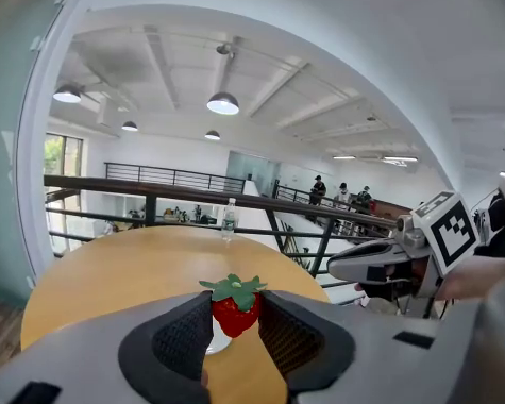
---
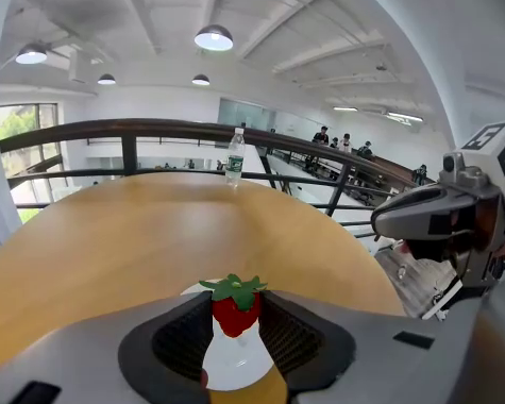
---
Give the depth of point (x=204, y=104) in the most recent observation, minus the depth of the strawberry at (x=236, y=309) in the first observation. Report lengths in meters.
5.25

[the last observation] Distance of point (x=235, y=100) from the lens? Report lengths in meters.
5.67

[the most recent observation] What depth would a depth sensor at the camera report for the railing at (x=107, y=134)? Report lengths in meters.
0.51

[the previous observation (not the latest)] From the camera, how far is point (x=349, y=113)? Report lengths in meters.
4.29

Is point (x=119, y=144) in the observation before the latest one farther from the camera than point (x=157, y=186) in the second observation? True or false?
true

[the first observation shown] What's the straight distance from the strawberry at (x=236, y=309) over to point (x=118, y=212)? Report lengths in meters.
7.16

